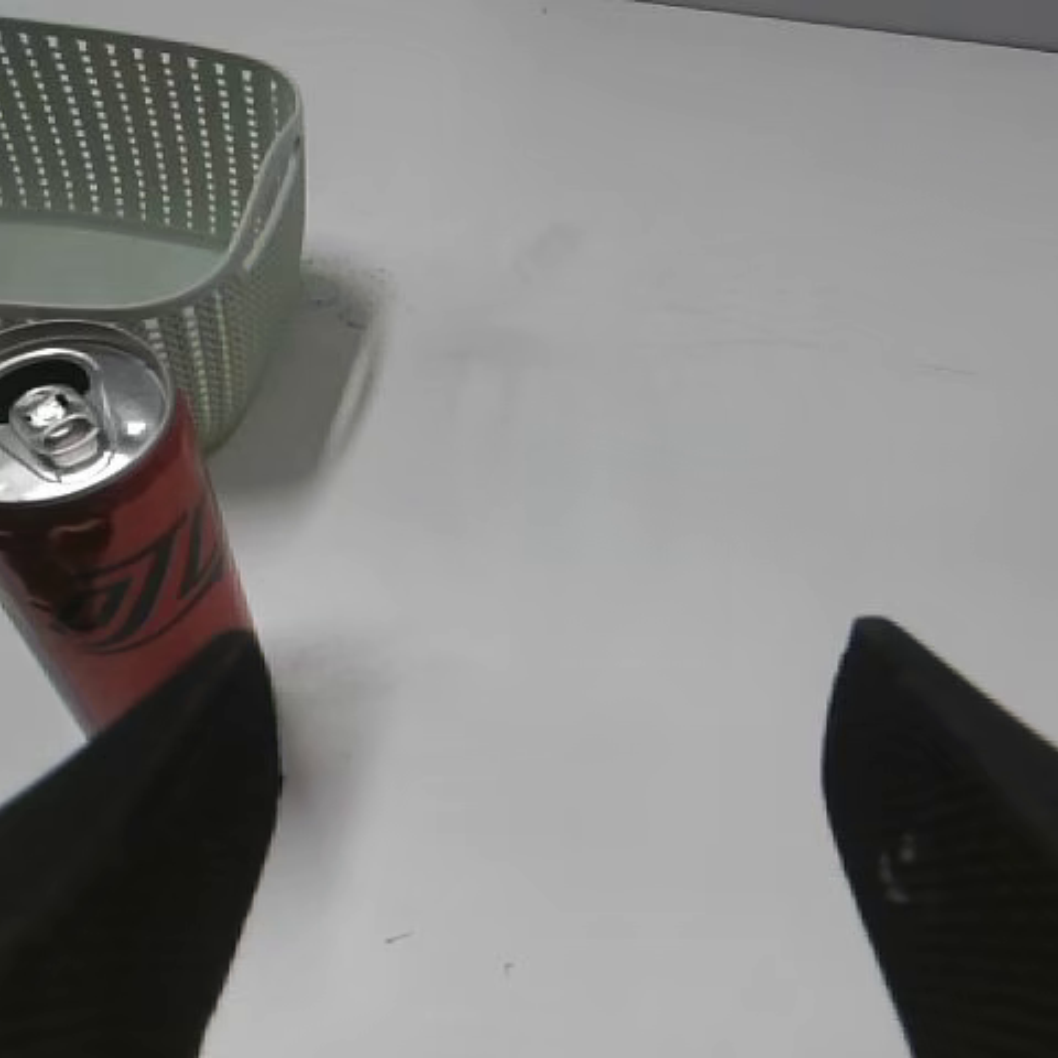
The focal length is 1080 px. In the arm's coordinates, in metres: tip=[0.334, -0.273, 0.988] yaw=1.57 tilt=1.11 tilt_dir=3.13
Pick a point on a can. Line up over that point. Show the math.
Can: pixel (51, 439)
Where the gripper would land: below the picture
Error right in the picture ≈ -0.096 m
Error up in the picture ≈ 0.087 m
Picture right, in the arm's axes = (cos(yaw), sin(yaw)) = (cos(1.57), sin(1.57)) = (0.001, 1.000)
Picture up, in the arm's axes = (-sin(yaw), cos(yaw)) = (-1.000, 0.001)
Move = error right × picture right + error up × picture up = -0.096 × (0.001, 1.000) + 0.087 × (-1.000, 0.001) = (-0.087, -0.096) m
Target = tip + move = (0.334, -0.273) + (-0.087, -0.096) = (0.247, -0.369) m
Distance to move = √((-0.087)² + (-0.096)²) = 0.130 m
Lined up before moving (within 0.02 m)? 0.130 ≥ 0.02, so no
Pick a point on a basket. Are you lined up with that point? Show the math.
Basket: pixel (58, 170)
Where the gripper would land: below the picture
Error right in the picture ≈ -0.200 m
Error up in the picture ≈ 0.340 m
Picture right, in the arm's axes = (cos(yaw), sin(yaw)) = (cos(1.57), sin(1.57)) = (0.001, 1.000)
Picture up, in the arm's axes = (-sin(yaw), cos(yaw)) = (-1.000, 0.001)
Move = error right × picture right + error up × picture up = -0.200 × (0.001, 1.000) + 0.340 × (-1.000, 0.001) = (-0.340, -0.200) m
Target = tip + move = (0.334, -0.273) + (-0.340, -0.200) = (-0.006, -0.473) m
Distance to move = √((-0.340)² + (-0.200)²) = 0.394 m
Lined up (within 0.02 m)? 0.394 ≥ 0.02, so no
